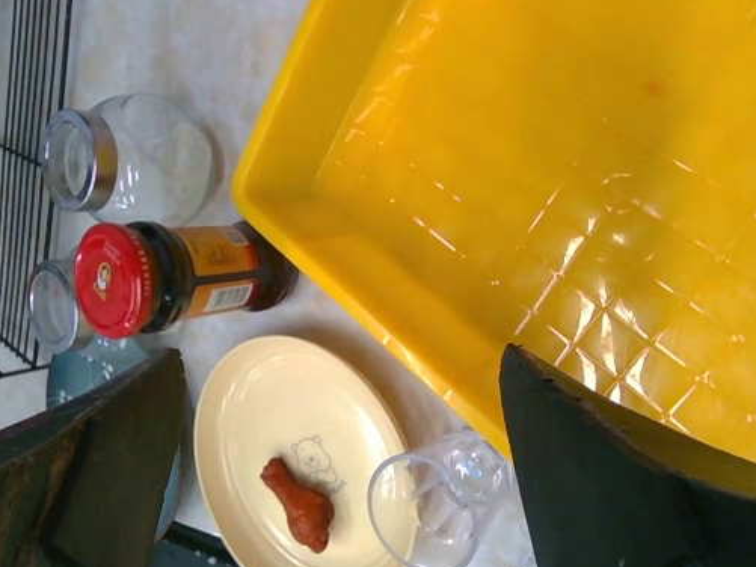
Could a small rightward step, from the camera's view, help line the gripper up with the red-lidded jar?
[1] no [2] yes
1
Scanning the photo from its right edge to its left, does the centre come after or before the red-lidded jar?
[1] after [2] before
2
